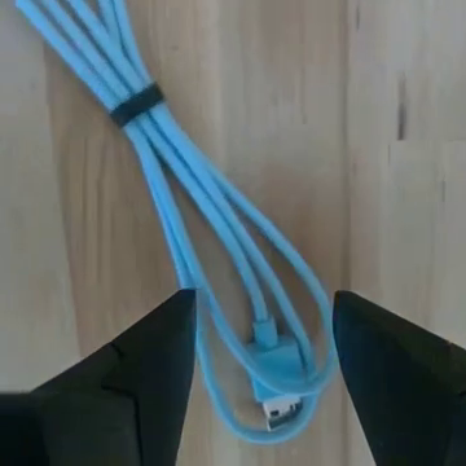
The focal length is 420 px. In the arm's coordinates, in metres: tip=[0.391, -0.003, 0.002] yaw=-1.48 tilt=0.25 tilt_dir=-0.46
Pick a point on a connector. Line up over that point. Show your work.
Connector: pixel (275, 350)
Spot straight below the gripper: (260, 296)
Error right in the picture ≈ 0.005 m
Error up in the picture ≈ -0.016 m
Picture right, in the arm's axes = (cos(yaw), sin(yaw)) = (cos(-1.48), sin(-1.48)) = (0.091, -0.996)
Picture up, in the arm's axes = (-sin(yaw), cos(yaw)) = (0.996, 0.091)
Move = error right × picture right + error up × picture up = 0.005 × (0.091, -0.996) + (-0.016) × (0.996, 0.091) = (-0.015, -0.006) m
Target = tip + move = (0.391, -0.003) + (-0.015, -0.006) = (0.376, -0.009) m
Length of the move = √((-0.015)² + (-0.006)²) = 0.016 m
Lined up already (within 0.02 m)? 0.016 < 0.02, so yes
